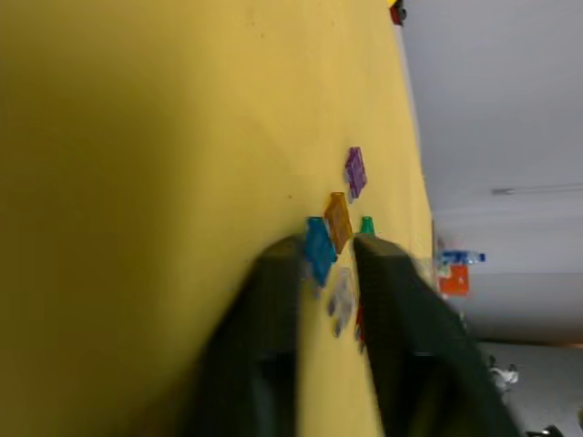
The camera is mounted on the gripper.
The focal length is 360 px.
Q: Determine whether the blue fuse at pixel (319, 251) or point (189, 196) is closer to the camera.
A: Point (189, 196).
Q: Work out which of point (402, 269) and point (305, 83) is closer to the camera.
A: Point (402, 269).
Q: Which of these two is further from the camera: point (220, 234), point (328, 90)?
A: Point (328, 90).
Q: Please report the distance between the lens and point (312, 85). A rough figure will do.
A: 12 cm.
